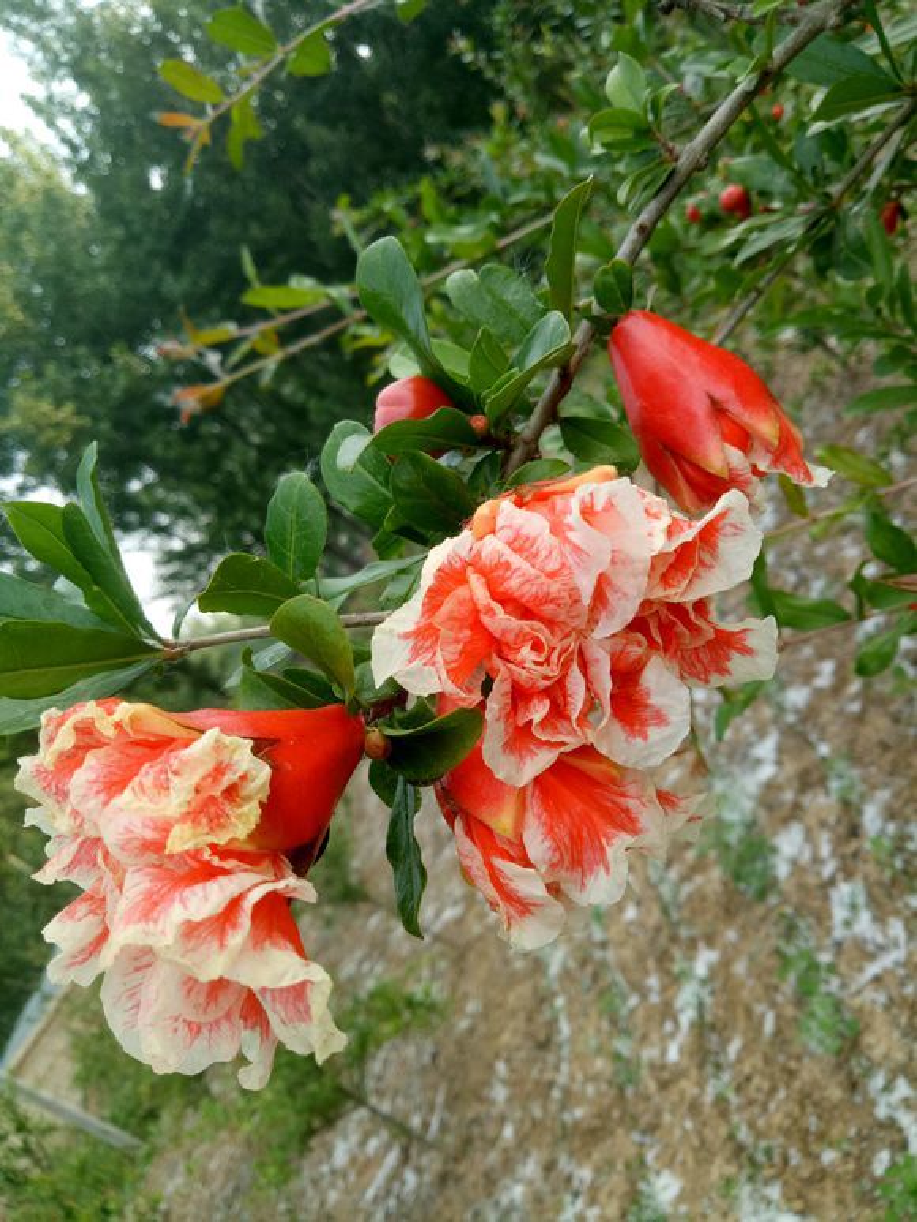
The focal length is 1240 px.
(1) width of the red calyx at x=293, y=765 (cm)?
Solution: Looks like 2.5 cm.
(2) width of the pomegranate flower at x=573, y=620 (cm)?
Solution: Looks like 5.5 cm.
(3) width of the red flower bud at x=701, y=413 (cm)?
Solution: Looks like 2.4 cm.
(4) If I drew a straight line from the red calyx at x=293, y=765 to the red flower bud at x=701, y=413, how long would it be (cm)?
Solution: roughly 9.1 cm
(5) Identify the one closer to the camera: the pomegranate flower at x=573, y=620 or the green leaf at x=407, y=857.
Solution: The pomegranate flower is the nearer one.
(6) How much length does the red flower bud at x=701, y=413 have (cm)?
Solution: It's 4.5 cm long.
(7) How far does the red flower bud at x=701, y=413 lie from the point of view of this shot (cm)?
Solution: It's about 21.3 cm away.
